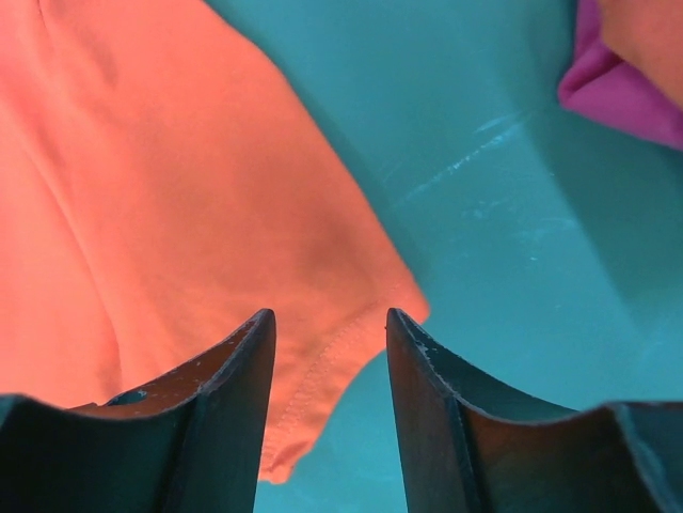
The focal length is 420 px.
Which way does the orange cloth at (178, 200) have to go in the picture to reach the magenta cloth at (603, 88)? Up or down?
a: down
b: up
b
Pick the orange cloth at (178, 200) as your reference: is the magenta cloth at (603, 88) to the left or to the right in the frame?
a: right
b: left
a
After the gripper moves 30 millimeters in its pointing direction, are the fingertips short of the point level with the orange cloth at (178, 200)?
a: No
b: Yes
b
